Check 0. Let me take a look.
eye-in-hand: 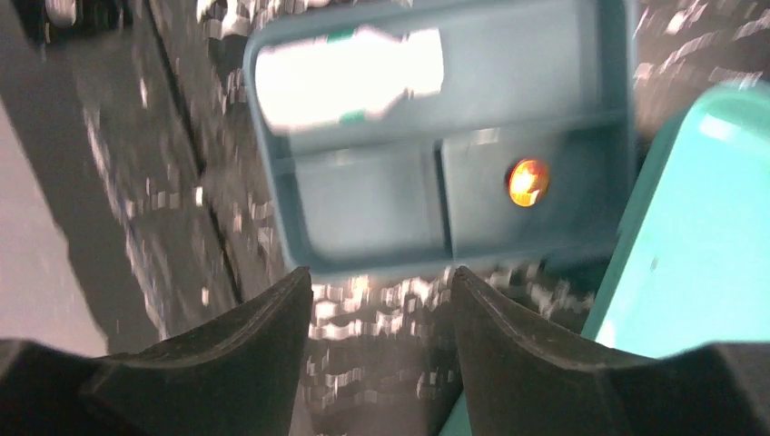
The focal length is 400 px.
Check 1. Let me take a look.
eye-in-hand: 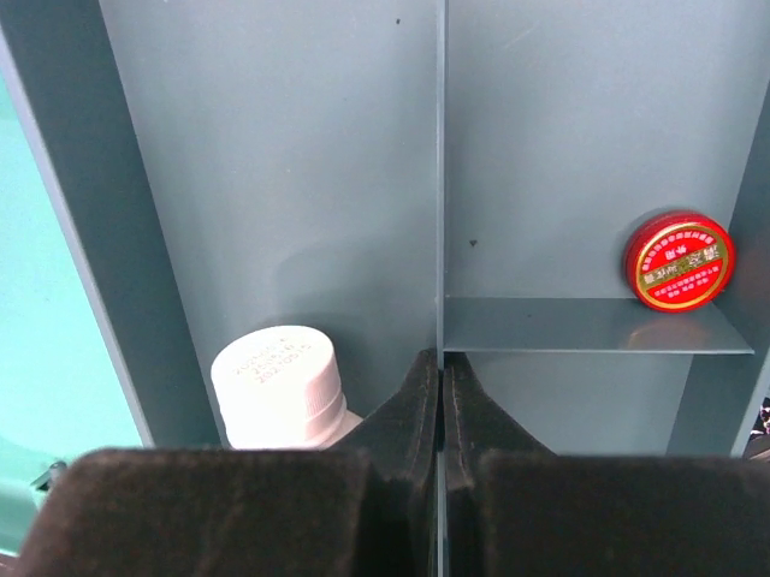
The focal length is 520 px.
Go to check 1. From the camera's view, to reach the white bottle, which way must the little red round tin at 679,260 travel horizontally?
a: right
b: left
b
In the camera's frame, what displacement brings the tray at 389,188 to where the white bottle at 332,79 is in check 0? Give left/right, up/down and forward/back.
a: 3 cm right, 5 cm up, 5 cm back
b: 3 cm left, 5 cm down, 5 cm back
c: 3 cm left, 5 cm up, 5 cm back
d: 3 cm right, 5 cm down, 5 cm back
c
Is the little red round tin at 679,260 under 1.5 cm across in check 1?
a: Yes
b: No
b
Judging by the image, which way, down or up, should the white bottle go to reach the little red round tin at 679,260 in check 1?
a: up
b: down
a
